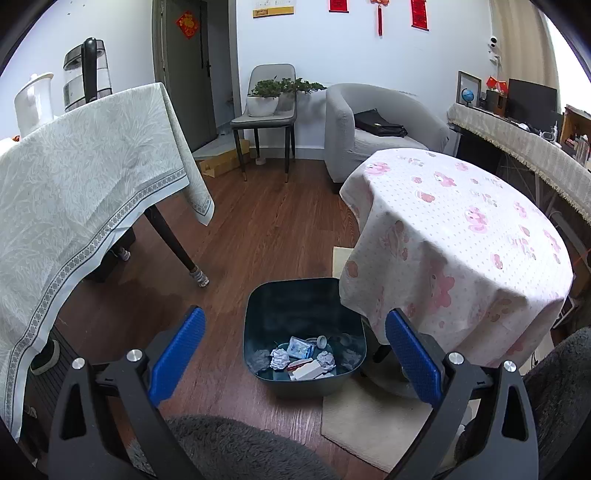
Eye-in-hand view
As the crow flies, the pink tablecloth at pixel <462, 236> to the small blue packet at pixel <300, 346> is 53 cm.
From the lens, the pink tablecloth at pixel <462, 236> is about 22 cm away.
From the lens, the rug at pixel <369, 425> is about 43 cm away.
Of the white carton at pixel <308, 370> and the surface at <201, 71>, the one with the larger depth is the surface at <201, 71>.
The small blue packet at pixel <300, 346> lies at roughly 61 cm from the camera.
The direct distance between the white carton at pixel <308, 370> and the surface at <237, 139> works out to 140 cm.
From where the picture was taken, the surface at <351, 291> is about 37 cm away.
